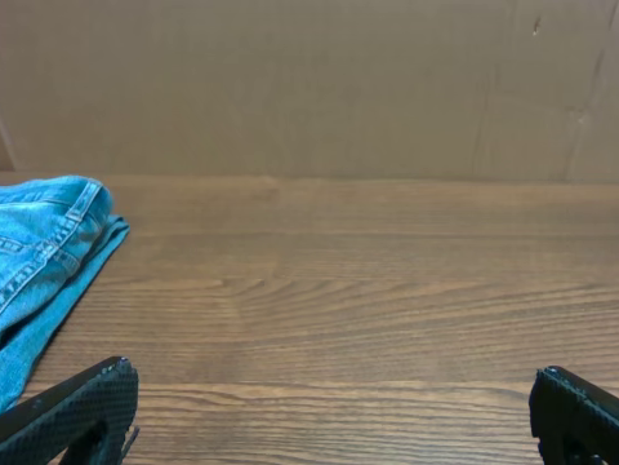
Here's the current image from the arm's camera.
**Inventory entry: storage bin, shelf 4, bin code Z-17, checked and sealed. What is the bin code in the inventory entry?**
The bin code is Z-17.

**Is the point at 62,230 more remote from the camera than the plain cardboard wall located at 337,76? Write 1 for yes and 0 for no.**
0

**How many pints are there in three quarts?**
Six pints

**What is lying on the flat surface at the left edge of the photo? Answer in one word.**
Denim

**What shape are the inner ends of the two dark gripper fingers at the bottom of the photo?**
Tapered with rounded tips

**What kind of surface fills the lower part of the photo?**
A brown wood-grain surface

